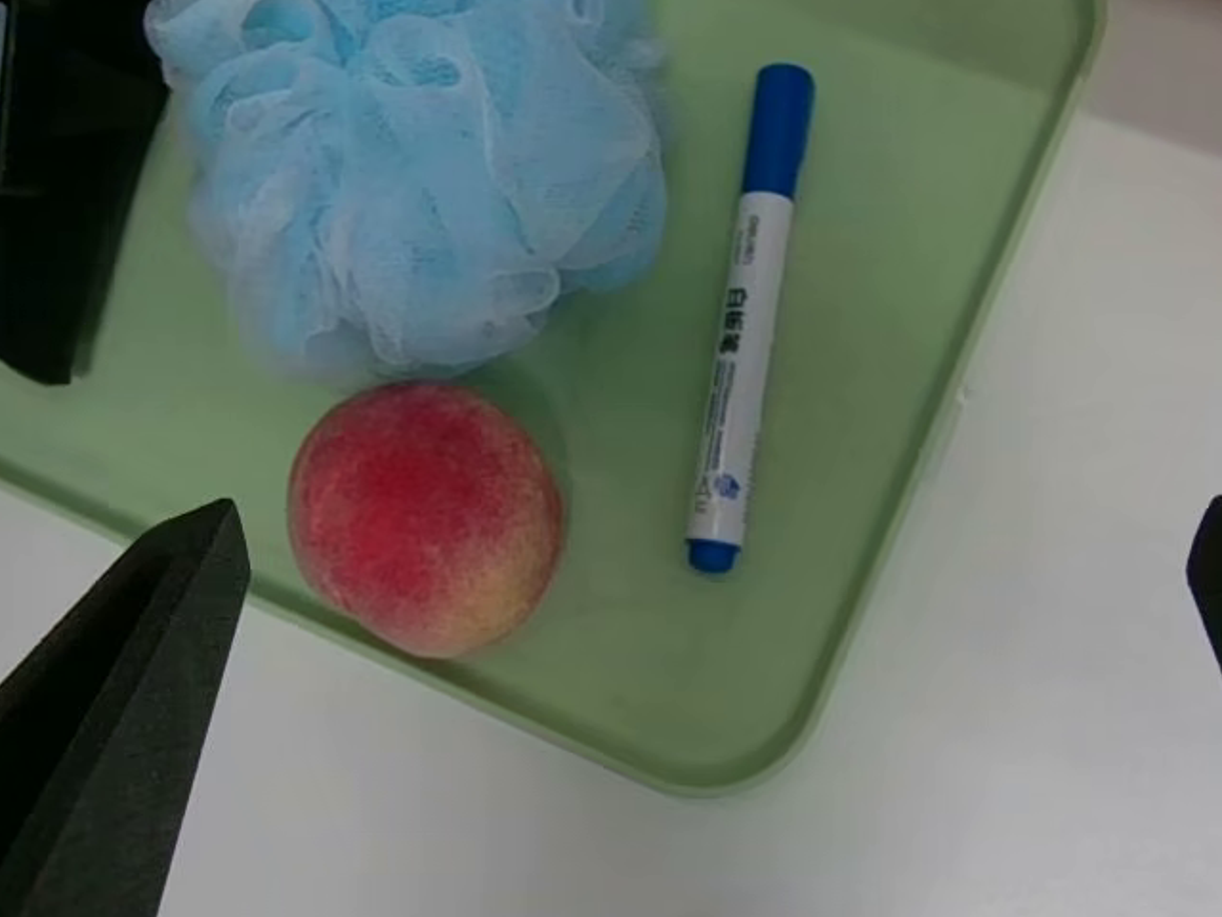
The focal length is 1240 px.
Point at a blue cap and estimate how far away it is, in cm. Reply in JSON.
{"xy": [789, 90], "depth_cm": 35.1}
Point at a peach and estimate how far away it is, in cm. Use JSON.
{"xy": [422, 486], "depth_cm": 30.8}
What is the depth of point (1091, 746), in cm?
33.6
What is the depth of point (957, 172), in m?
0.355
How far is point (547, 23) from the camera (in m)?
0.284
